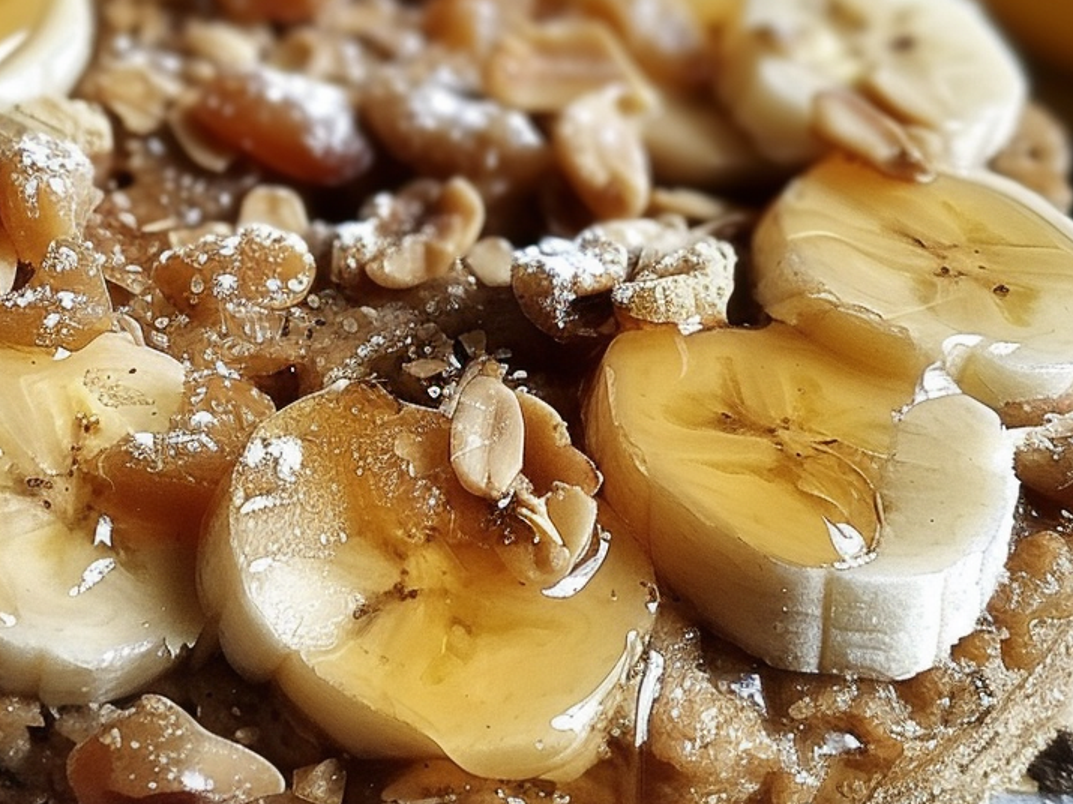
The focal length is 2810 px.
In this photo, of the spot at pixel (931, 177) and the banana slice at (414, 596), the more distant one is the spot at pixel (931, 177).
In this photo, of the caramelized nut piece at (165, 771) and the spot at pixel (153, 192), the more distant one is the spot at pixel (153, 192).
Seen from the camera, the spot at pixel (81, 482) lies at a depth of 19 centimetres.
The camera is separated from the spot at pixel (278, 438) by 19 centimetres.
